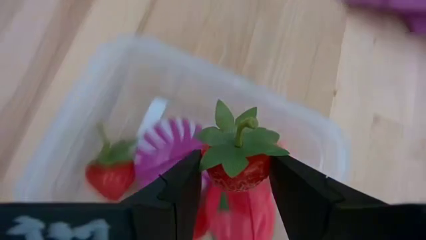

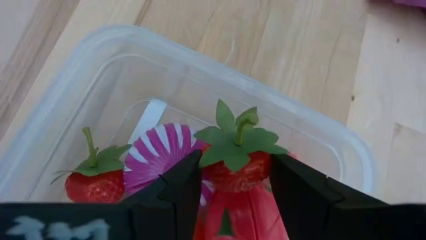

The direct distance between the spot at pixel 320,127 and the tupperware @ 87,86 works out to 18.2 centimetres.
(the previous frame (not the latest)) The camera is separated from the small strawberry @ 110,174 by 13.3 centimetres.
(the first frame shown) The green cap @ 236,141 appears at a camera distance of 10.2 centimetres.
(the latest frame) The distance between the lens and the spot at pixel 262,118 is 17.1 centimetres.
